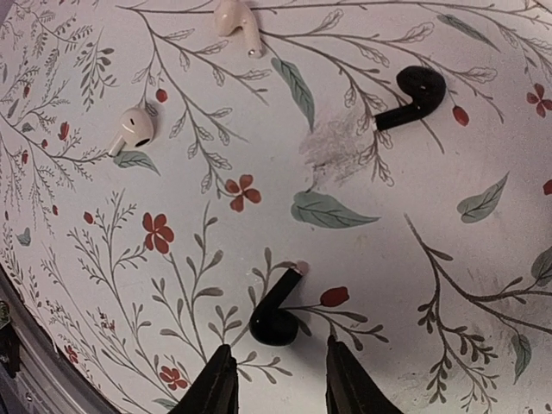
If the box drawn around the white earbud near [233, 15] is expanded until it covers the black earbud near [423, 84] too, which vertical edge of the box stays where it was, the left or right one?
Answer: left
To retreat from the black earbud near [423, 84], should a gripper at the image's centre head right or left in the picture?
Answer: left
